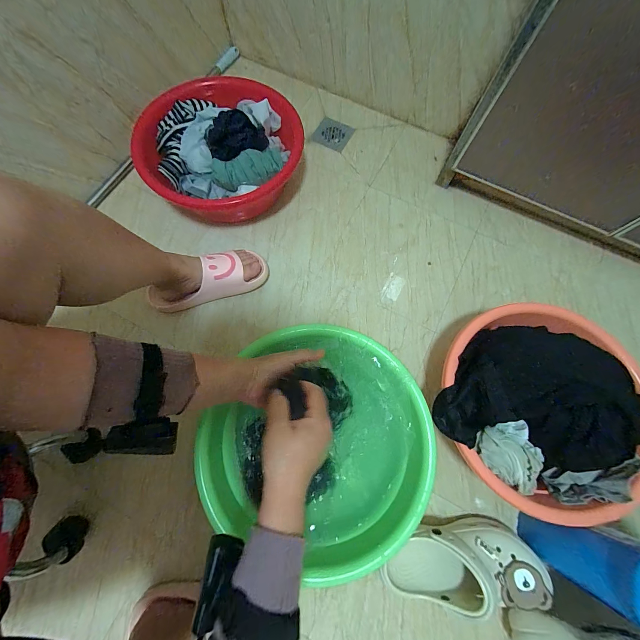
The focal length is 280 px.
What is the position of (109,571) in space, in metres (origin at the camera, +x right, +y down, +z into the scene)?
(-0.362, 0.433, 0.480)

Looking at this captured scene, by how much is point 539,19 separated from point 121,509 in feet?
3.50

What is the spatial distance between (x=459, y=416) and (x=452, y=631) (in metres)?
0.36

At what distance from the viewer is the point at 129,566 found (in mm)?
492

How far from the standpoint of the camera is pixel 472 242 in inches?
26.95

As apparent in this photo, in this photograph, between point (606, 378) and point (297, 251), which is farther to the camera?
point (297, 251)

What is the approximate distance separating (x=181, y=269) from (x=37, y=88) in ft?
1.44

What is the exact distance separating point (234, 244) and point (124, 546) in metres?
0.64

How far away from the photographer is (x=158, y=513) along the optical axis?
21.44 inches

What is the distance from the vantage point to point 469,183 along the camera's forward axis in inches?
26.63

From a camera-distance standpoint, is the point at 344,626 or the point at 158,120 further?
the point at 158,120

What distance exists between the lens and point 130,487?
548 mm

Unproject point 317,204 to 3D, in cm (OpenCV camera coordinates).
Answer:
(-0.6, -30.1, 72.7)

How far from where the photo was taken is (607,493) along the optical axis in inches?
16.81

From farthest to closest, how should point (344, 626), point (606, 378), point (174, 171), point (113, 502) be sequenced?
point (174, 171) → point (113, 502) → point (344, 626) → point (606, 378)

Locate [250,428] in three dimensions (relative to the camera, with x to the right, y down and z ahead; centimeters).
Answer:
(-12.7, 19.6, 50.6)

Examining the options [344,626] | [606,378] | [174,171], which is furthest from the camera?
[174,171]

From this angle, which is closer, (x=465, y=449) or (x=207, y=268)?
(x=465, y=449)

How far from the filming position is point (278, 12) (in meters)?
0.78

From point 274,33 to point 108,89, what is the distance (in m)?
0.54

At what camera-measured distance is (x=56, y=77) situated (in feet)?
1.82

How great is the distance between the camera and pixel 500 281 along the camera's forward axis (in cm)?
64.7

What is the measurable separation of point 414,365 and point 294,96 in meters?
0.87
